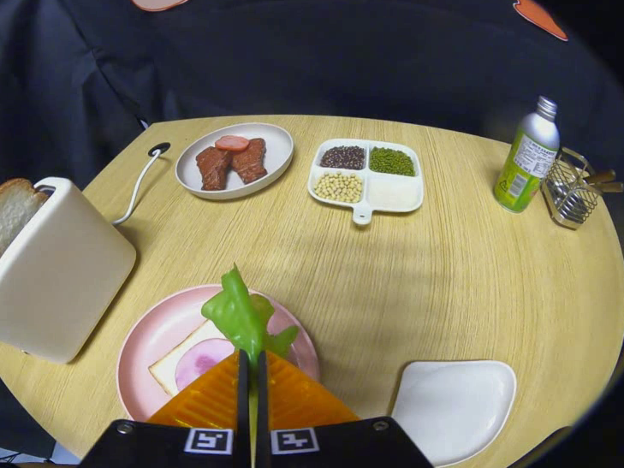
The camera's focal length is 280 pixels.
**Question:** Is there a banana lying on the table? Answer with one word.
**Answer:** No

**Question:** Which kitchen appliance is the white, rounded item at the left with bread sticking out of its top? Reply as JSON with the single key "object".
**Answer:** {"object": "toaster"}

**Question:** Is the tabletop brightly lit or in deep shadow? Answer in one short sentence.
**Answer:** The tabletop is brightly lit.

**Question:** what is distance of the white toaster at 54,273 to the camera
[mm]
**Answer:** Maybe 195 millimeters.

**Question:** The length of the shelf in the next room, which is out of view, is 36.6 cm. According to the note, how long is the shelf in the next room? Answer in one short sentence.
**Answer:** The shelf in the next room is 36.6 cm long.

